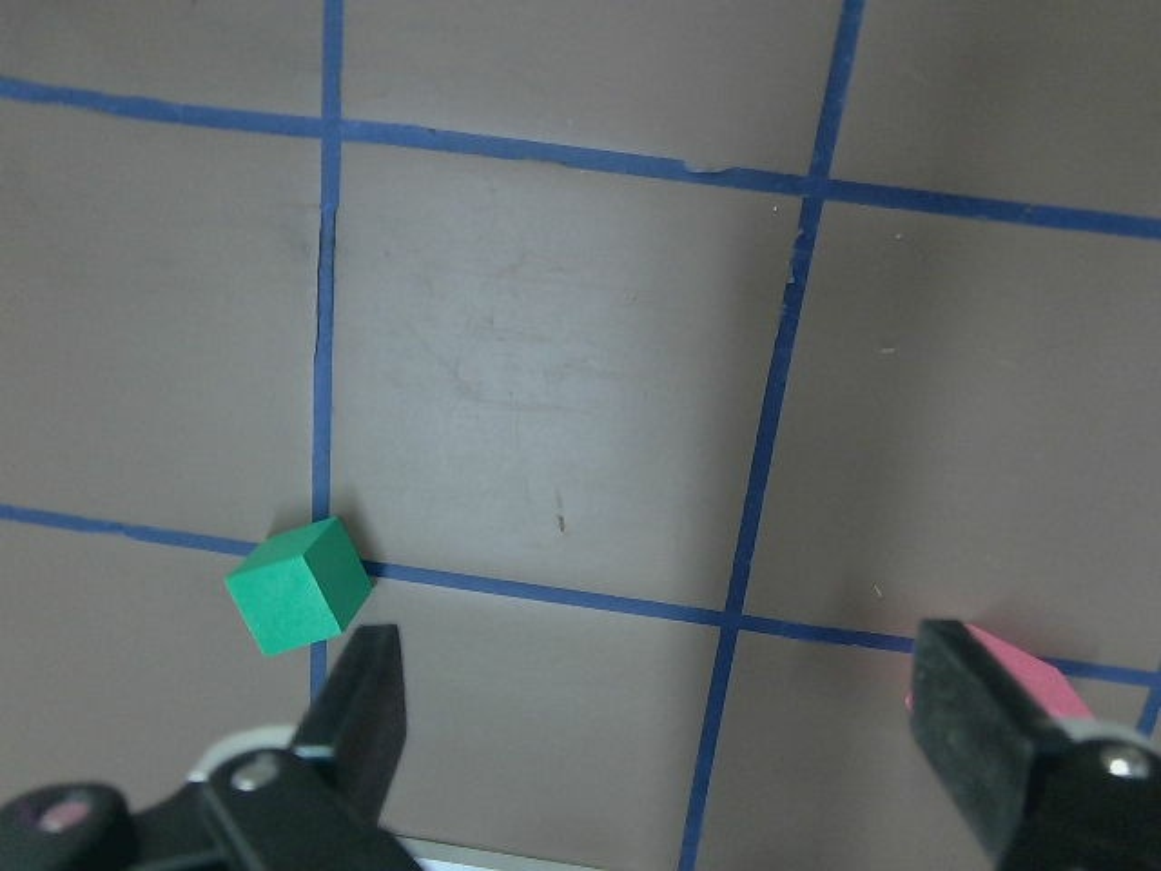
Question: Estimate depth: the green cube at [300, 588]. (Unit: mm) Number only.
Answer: 443

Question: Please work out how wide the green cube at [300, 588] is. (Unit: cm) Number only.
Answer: 6.6

